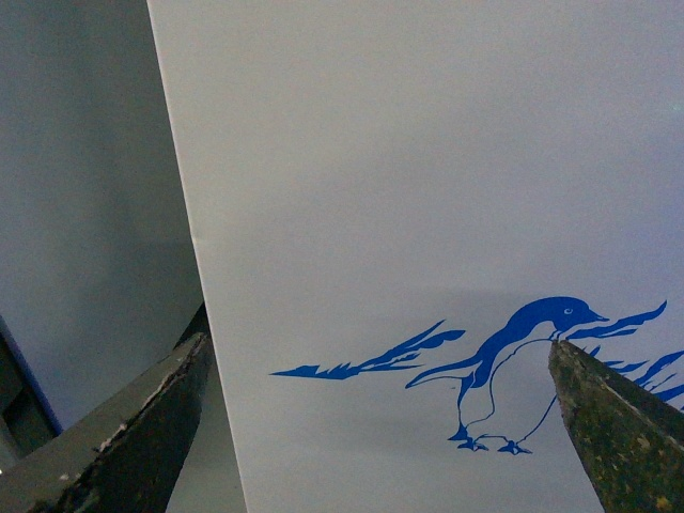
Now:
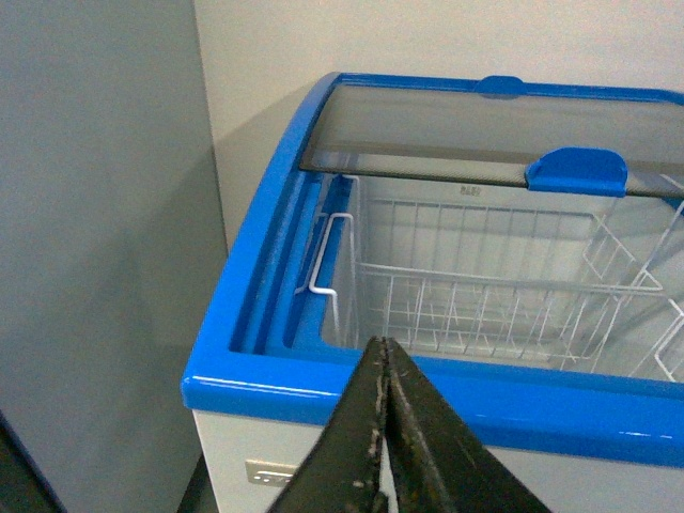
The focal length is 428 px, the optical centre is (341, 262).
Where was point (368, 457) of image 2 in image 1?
on the gripper
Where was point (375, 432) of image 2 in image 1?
on the gripper
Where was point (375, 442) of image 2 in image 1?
on the gripper
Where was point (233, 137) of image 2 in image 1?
hidden
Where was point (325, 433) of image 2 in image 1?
on the gripper
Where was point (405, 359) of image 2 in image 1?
on the gripper
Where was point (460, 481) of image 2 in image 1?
on the gripper
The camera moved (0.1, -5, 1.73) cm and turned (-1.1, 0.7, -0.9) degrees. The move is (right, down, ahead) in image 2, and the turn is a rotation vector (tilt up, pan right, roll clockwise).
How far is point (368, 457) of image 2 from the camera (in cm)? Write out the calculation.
Match in image 1: it moves with the camera, so can't triangulate
Estimated depth ≈ 6.4 cm
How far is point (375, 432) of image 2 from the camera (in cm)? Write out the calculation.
Match in image 1: it moves with the camera, so can't triangulate
Estimated depth ≈ 7.0 cm
